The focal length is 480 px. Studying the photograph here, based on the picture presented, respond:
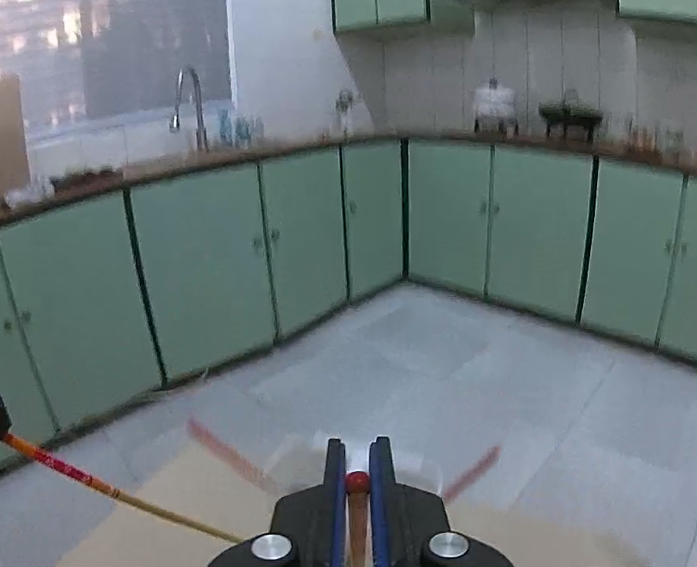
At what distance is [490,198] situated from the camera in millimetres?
2061

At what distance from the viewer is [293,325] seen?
6.467ft

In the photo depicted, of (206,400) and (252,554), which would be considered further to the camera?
(206,400)

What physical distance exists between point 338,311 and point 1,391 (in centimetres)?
149.5

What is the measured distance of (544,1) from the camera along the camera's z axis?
6.351 feet

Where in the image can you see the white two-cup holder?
(412, 465)

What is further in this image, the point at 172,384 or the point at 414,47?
the point at 414,47

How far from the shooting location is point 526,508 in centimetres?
107.2

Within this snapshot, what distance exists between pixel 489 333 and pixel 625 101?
1.331 metres

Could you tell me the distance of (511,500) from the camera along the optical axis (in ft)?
3.620

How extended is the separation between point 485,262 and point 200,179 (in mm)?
1324

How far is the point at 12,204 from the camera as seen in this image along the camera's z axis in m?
1.165

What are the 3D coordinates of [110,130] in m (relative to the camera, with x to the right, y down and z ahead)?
(-0.984, -0.655, 1.764)

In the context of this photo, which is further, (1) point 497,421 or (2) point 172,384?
(2) point 172,384

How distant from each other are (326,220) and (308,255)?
172 millimetres

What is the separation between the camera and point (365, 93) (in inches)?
109.36

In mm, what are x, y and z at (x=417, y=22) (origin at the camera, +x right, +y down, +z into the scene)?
(337, -1317, 2154)

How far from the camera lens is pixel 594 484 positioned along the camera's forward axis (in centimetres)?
111.5
